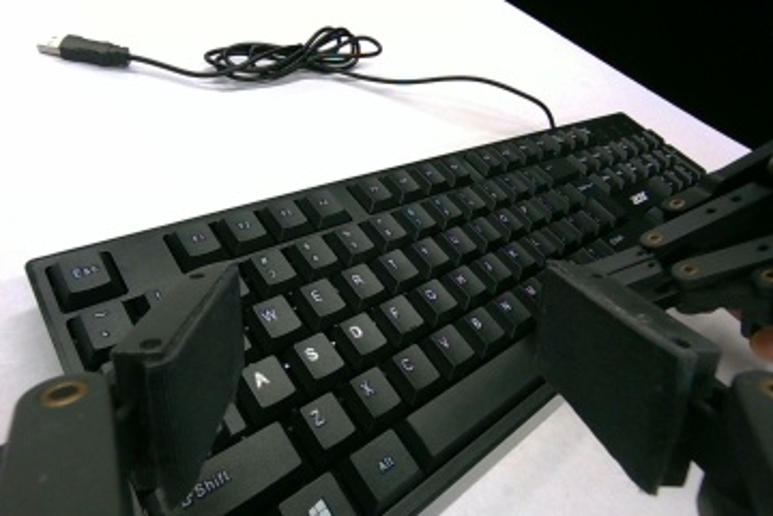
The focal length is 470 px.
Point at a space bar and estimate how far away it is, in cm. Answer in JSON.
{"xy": [449, 420], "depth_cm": 15.2}
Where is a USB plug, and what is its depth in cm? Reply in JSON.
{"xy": [78, 48], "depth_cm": 25.7}
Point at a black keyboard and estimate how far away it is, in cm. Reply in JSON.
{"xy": [389, 259], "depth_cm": 18.9}
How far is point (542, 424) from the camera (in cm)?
18.2
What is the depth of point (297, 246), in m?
0.180
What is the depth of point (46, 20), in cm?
28.2
